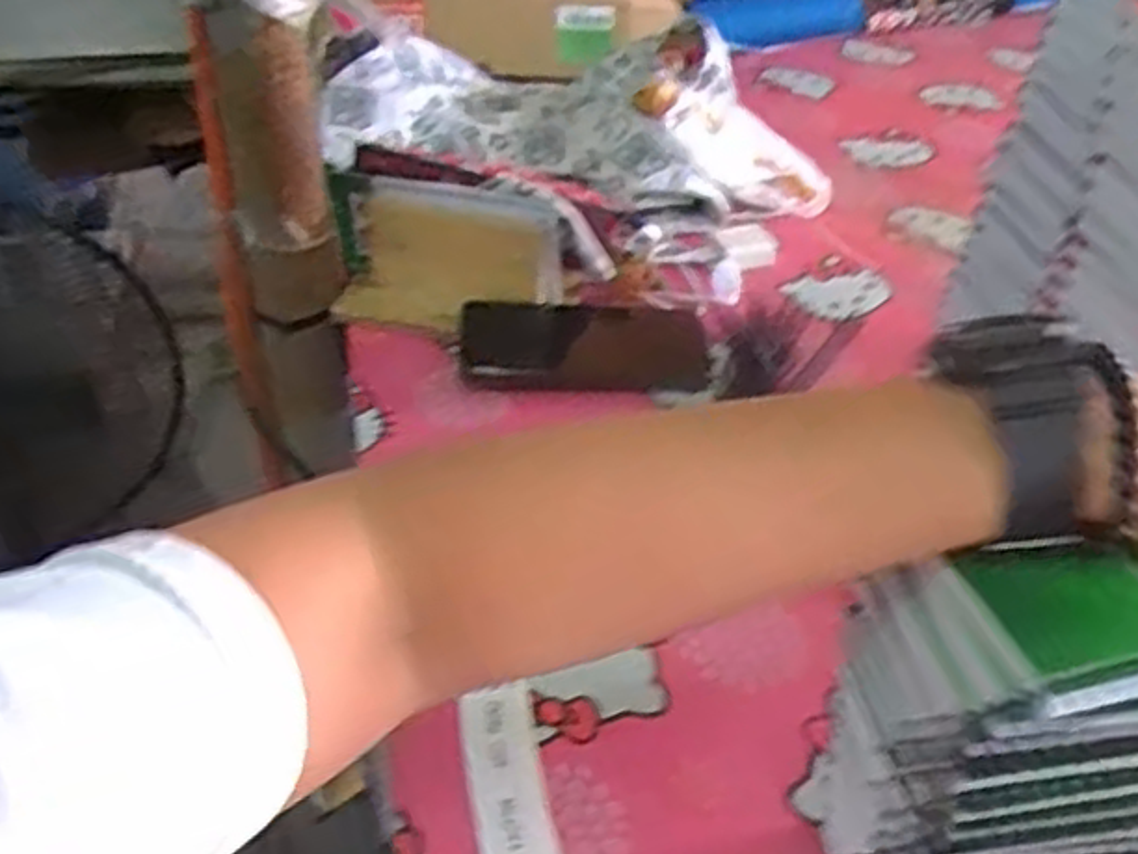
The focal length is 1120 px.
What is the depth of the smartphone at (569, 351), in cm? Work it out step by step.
Edges: (458, 344), (709, 351)
Real span parallel to the image plane ≈ 17.7 cm
Apparent span = √((709 - 458)² + (351 - 344)²) = 251 px
Distance = focal length × real span / apparent span = 1120 × 17.7 / 251 = 79.0 cm
